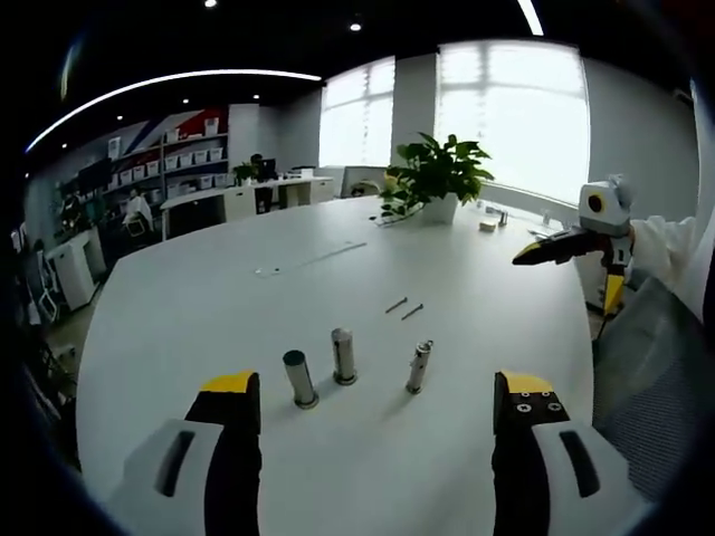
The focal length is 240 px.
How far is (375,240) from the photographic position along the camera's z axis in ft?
2.147

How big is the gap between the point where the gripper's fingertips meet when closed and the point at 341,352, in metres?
0.104

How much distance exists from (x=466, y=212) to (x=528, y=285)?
82.3cm

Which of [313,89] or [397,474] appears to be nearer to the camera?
[397,474]

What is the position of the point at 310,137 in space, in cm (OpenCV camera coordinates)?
(-125.9, -270.3, 407.5)

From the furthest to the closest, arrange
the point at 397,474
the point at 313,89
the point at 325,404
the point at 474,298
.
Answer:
the point at 313,89, the point at 474,298, the point at 325,404, the point at 397,474

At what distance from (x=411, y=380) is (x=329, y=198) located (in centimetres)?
339.9

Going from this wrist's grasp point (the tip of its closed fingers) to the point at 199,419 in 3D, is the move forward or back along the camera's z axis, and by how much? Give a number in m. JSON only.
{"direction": "back", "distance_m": 0.060}

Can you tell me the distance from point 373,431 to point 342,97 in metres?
4.442

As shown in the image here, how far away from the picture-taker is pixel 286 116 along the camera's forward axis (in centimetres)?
442.4

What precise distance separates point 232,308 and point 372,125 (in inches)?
139.47

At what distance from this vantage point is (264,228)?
758mm

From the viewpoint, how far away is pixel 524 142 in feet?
5.744

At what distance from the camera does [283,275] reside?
1.475ft

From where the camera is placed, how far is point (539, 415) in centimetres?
6.1

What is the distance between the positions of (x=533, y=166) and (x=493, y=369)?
2.423 meters

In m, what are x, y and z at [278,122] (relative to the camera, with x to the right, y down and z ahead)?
(-2.288, -3.658, 4.571)

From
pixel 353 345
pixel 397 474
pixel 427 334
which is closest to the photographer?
pixel 397 474

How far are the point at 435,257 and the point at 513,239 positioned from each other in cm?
44.4

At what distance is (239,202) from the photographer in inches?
94.92

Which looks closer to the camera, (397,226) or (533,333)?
(533,333)

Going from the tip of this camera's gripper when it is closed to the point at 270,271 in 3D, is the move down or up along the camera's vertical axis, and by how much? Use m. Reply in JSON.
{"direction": "up", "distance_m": 0.060}

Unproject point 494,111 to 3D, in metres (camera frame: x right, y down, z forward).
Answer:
(1.290, -1.713, 1.826)

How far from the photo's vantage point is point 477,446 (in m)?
0.159

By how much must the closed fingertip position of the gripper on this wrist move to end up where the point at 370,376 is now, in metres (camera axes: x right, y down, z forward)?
(-0.006, 0.057, 0.127)

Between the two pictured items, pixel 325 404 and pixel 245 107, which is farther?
pixel 245 107

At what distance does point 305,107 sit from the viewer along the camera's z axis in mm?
3928
